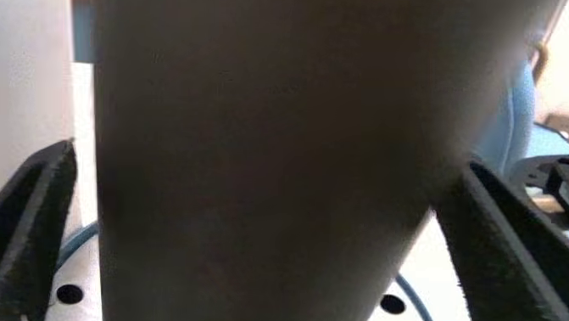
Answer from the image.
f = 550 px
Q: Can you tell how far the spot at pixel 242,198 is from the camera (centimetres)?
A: I'd estimate 8.9 cm.
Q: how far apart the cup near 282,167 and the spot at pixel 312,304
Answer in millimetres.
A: Estimated: 36 mm.
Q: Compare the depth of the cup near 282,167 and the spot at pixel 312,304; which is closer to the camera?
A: Looks like the cup near 282,167.
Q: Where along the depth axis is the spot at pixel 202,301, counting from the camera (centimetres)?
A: Around 10.5 cm.
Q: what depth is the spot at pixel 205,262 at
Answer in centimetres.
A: It's roughly 9.9 cm from the lens.
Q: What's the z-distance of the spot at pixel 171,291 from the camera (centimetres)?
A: Roughly 10.6 cm from the viewpoint.
